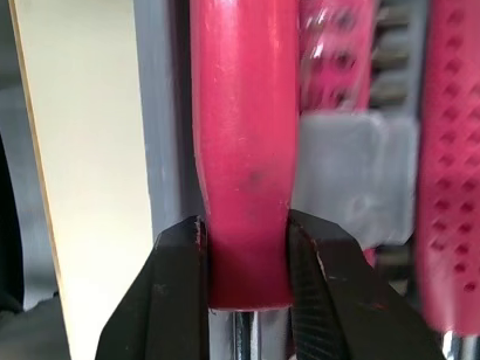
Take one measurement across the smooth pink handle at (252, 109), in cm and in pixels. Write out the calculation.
Actual span ~ 1.9 cm
Edges: (193, 109), (297, 109)
Apparent span = 297 - 193 = 104 px
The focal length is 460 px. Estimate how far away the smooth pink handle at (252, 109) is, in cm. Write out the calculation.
Distance from the camera = focal length * actual span / apparent span = 460 * 1.9 / 104 = 8.4 cm
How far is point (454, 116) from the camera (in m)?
0.10
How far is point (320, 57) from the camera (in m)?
0.10
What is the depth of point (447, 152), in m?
0.10
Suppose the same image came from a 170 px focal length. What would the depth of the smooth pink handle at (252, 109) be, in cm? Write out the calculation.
Distance from the camera = focal length * actual span / apparent span = 170 * 1.9 / 104 = 3.1 cm
